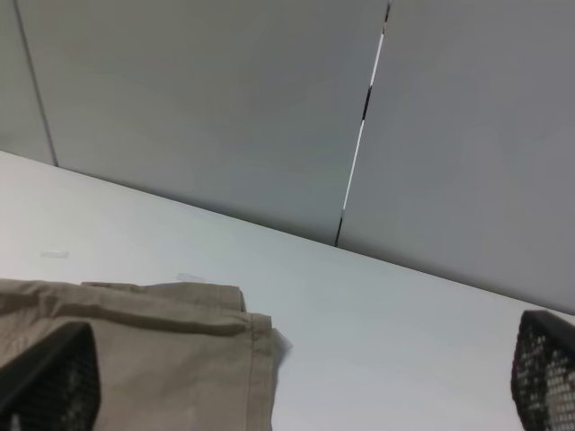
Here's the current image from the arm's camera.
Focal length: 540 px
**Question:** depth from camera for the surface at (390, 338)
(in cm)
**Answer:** 60.2 centimeters

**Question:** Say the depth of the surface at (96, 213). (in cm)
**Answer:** 68.4 centimeters

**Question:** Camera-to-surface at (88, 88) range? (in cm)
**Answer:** 66.5 centimeters

